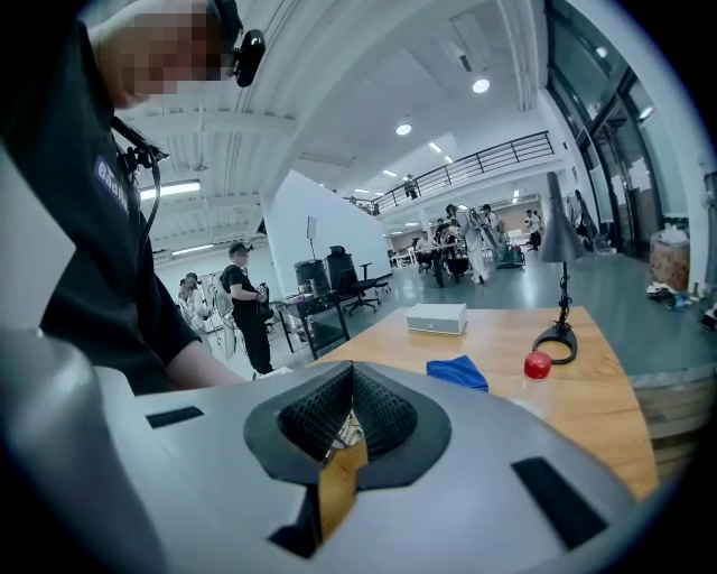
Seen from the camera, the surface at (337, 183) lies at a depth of 15 ft.
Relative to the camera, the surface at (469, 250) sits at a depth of 9 ft.
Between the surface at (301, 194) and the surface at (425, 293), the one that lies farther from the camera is the surface at (301, 194).
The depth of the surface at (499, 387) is 1 ft.
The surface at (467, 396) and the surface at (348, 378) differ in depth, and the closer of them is the surface at (467, 396).
